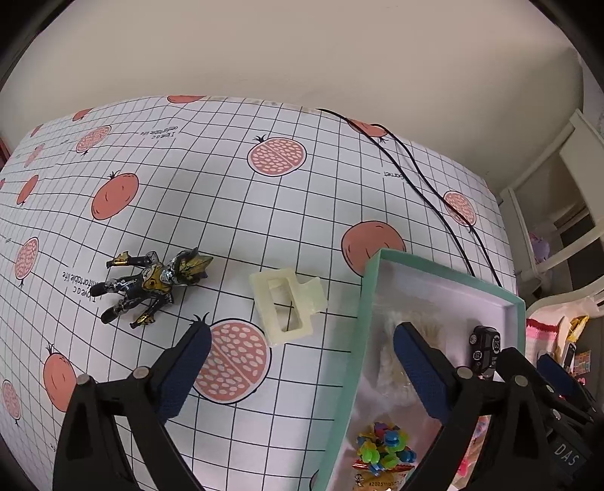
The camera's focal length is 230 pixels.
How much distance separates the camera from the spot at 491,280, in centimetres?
The distance between the lens and the spot at 491,280 is 22.7 centimetres.
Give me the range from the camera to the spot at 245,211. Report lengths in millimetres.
Measured from the camera, the spot at 245,211 is 205 millimetres away.
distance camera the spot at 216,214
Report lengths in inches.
The spot at 216,214 has a depth from the camera of 7.9 inches.
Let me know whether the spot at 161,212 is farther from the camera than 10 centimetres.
yes
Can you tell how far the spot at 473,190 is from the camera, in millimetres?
From the lens, the spot at 473,190 is about 291 millimetres away.
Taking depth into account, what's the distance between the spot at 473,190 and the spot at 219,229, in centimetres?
As the crow flies, the spot at 473,190 to the spot at 219,229 is 37.8 centimetres.
